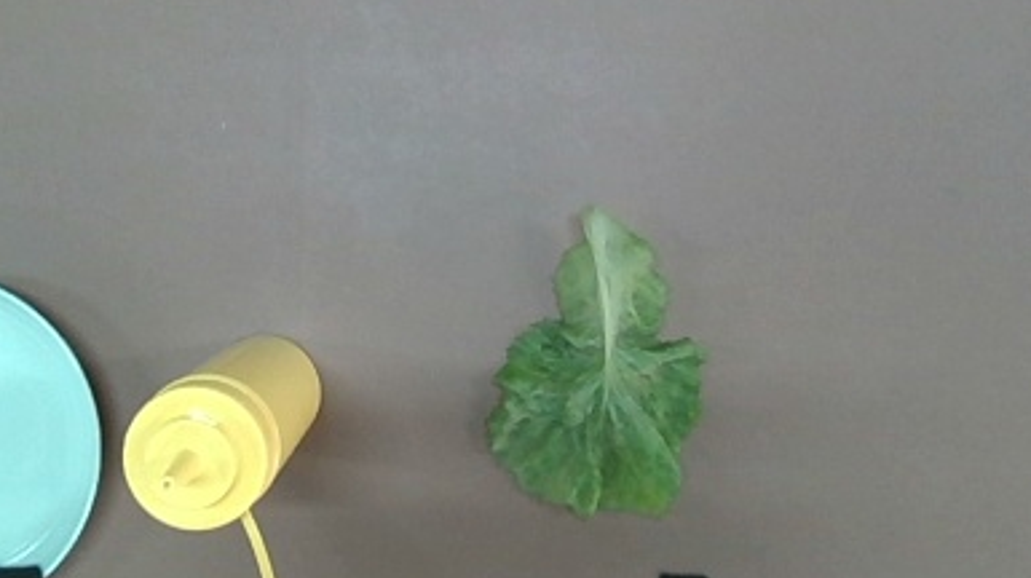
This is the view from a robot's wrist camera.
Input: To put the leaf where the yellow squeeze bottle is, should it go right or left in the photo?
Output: Left
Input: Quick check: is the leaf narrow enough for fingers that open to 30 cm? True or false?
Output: True
